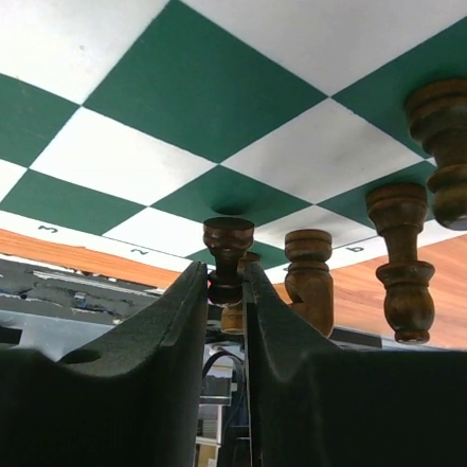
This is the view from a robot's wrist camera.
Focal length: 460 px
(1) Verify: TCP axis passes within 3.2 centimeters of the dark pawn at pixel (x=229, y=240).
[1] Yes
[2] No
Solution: 1
